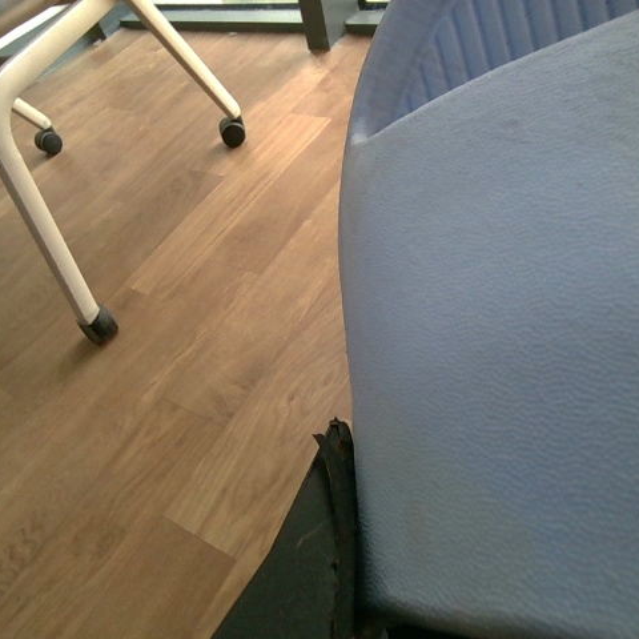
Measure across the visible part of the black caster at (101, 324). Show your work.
Actual size ≈ 4.7 cm
Opposite edges: (88, 337), (112, 315)
Apparent size = √((112 - 88)² + (337 - 315)²) = 33 px
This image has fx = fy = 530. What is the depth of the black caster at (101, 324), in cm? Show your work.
Distance = focal length · actual size / apparent size = 530 · 4.7 / 33 = 75.5 cm
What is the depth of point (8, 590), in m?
0.58
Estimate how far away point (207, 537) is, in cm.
57.2
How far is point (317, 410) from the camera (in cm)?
64.2
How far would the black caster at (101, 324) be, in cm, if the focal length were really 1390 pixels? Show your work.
Distance = focal length · actual size / apparent size = 1390 · 4.7 / 33 = 198.0 cm
